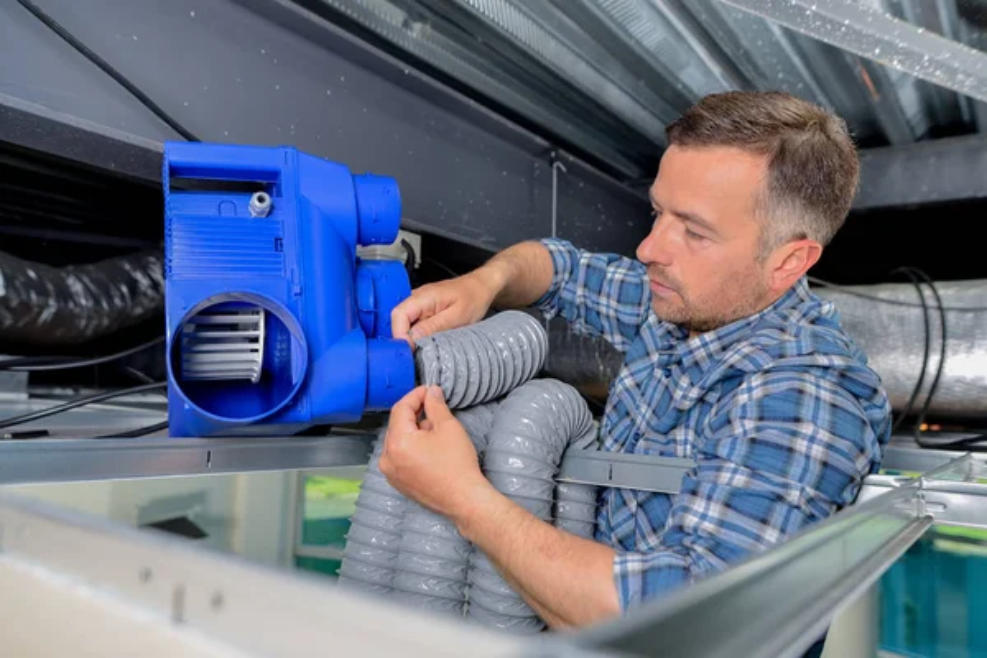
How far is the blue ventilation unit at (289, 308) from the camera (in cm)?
85.1
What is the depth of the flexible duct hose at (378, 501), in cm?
92.0
